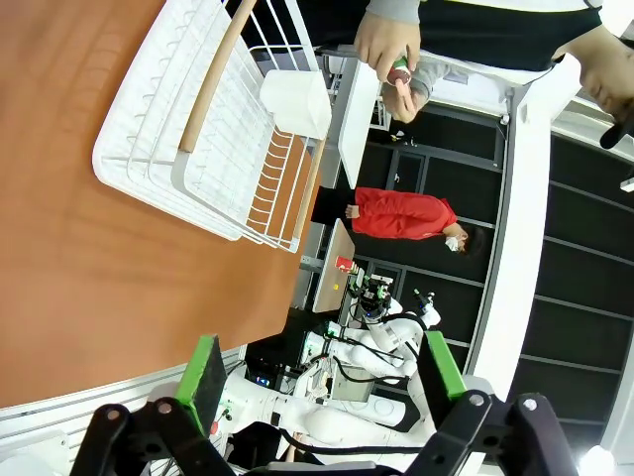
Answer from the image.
How much farther off is pixel (102,230) than the table at (59,249), in metres?
Estimated 0.06 m.

Order pixel (168,42) and pixel (513,231) by distance to the camera: which is closest?
Pixel (168,42) sits closer.

camera to pixel (461,199) distance pls
[metres]
Pixel (461,199) sits about 3.65 m away.

